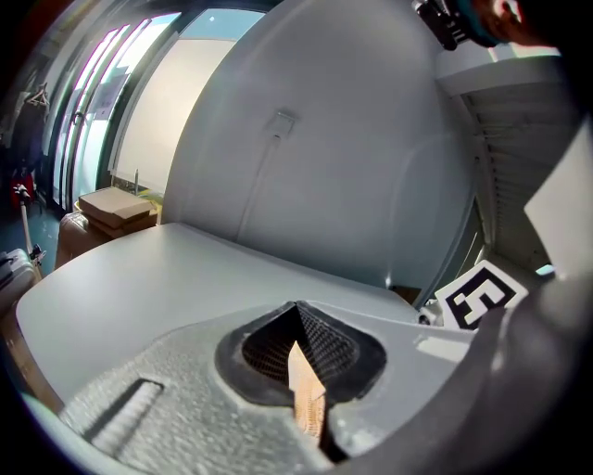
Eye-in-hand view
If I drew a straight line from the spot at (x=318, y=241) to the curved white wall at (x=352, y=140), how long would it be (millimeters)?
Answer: 495 mm
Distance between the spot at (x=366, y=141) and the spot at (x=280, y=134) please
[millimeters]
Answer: 402 mm
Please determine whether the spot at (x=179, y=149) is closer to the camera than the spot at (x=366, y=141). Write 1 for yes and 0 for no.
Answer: 1
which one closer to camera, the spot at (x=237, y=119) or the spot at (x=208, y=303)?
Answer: the spot at (x=208, y=303)
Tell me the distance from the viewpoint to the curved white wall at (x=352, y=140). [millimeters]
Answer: 537 mm
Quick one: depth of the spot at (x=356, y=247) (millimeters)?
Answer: 707 mm
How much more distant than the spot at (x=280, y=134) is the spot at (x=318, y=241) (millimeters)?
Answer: 170 mm
